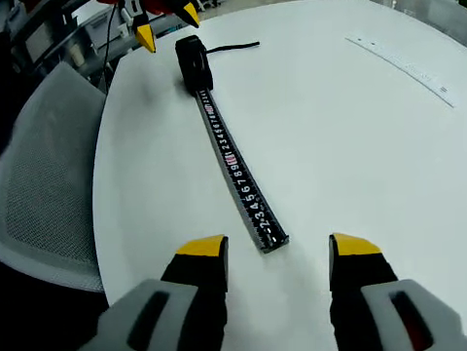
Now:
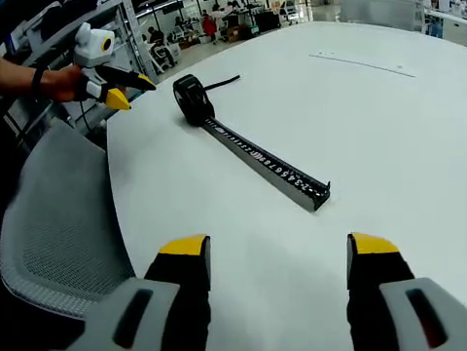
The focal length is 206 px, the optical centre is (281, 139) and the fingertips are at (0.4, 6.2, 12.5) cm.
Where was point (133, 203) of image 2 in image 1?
[110, 170]
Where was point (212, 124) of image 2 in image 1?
[205, 98]
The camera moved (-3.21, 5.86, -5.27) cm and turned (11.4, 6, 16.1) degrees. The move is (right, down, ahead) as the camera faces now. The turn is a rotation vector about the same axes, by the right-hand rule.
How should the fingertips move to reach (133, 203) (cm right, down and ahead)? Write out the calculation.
In image 1: (110, 170)
Lens distortion: too large to triangulate
Estimated depth ≈ 23.4 cm
Right of the camera ≈ -21.6 cm
Down from the camera ≈ 9.4 cm
Offset = (right, down, depth) - fingertips = (-21.6, 9.4, 23.4) - (0.4, 6.2, 12.5) = (-22.0, 3.2, 10.9) cm
Would the fingertips close on that exact spot? no
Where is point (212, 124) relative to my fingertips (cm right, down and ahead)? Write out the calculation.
In image 1: (205, 98)
Lens distortion: small
Without the rotation = (205, 98) rotated by (-11.4, -6, -16.1) degrees = (177, 165)
Disparity in y = 165 - 124 = 41 px
Pixels from centre = 165 - 139 = 26 px
Depth = (focal length * move down - pixels from centre * move ahead) / disparity = (206 * 5.86 - 26 * (-5.27)) / 41 = (1207.16 - (-137.02)) / 41 = 1344.18 / 41 = 32.8 cm
Right of the camera ≈ -11.5 cm
Down from the camera ≈ -2.4 cm
Offset = (right, down, depth) - fingertips = (-11.5, -2.4, 32.8) - (0.4, 6.2, 12.5) = (-11.9, -8.6, 20.3) cm
Would the fingertips close on that exact spot? no
